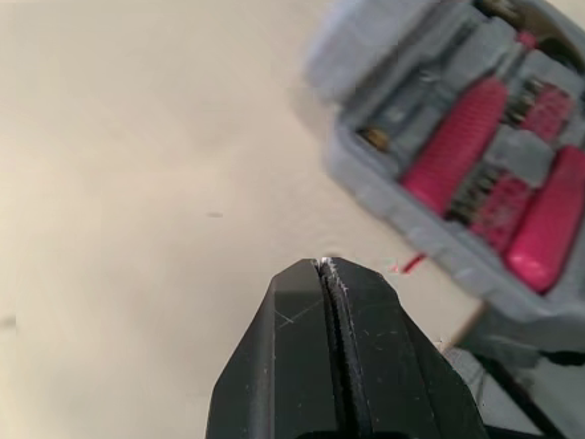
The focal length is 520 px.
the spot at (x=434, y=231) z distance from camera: 20.1 cm.
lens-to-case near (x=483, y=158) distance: 24.0 cm.
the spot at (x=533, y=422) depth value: 84.4 cm.
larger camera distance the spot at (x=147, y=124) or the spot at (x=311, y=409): The spot at (x=147, y=124).
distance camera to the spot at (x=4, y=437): 13.2 cm.
